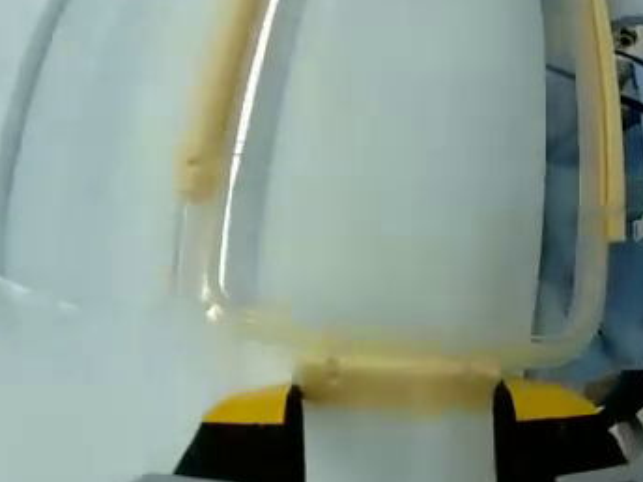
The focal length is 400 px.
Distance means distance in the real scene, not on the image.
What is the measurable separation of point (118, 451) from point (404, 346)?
0.138 meters

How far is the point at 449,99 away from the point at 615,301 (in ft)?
0.904

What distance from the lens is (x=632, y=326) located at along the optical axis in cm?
26.8

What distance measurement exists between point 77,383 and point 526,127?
218 millimetres

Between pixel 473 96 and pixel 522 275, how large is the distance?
0.067 meters

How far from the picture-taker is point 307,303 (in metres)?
0.134

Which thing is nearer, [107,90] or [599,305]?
[599,305]

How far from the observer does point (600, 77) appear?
0.106m

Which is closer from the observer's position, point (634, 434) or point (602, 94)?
point (602, 94)

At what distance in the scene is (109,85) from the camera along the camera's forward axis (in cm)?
14.8

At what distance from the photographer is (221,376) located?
0.451 ft

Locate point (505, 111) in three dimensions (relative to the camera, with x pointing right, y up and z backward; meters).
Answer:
(0.066, 0.047, -0.126)

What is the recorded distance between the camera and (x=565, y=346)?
113mm

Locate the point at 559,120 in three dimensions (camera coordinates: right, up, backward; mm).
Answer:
(88, 44, -122)

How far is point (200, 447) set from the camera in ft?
0.263

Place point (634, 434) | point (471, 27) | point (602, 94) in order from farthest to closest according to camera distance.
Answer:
point (634, 434), point (471, 27), point (602, 94)

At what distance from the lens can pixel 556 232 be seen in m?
0.123

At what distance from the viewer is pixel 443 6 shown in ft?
0.426

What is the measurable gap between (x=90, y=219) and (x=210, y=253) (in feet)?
0.197

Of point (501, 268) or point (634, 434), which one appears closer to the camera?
point (501, 268)

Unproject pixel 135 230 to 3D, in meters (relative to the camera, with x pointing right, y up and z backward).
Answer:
(-0.074, 0.002, -0.143)

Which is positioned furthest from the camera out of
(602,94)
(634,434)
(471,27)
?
(634,434)

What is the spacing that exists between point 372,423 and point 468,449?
38 millimetres
